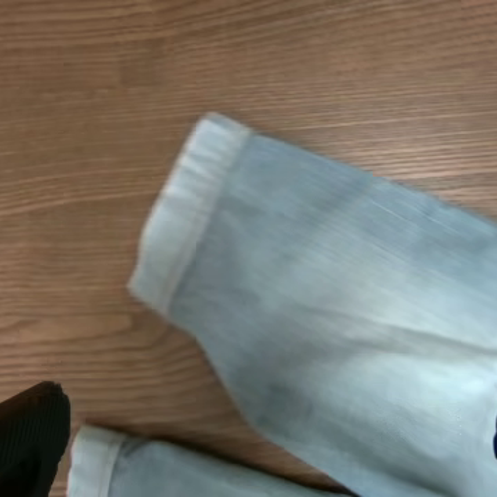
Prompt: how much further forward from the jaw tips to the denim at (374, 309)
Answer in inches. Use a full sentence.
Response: For the fingertips to be even with the denim at (374, 309), the arm must advance 8.2 in.

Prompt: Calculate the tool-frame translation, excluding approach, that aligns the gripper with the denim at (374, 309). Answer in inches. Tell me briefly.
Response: Shift 2.6 in to the right and 4.5 in down.

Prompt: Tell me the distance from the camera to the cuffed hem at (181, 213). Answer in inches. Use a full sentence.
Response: The cuffed hem at (181, 213) appears at a camera distance of 13.3 in.

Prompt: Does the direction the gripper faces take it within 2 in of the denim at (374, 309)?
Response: no

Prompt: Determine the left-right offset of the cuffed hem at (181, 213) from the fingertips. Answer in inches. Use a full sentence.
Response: In the left-right direction, the cuffed hem at (181, 213) is displaced from the claw by 3.1 in to the left.

